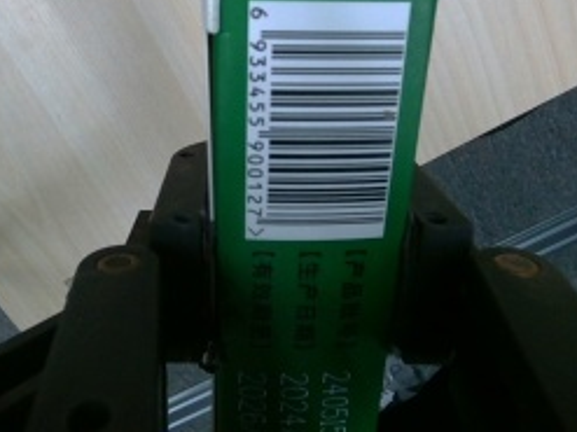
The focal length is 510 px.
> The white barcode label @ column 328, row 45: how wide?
About 0.8 inches.
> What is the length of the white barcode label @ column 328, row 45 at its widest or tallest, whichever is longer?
close to 1.4 inches
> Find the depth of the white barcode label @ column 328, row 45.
Depth: 2.7 inches.
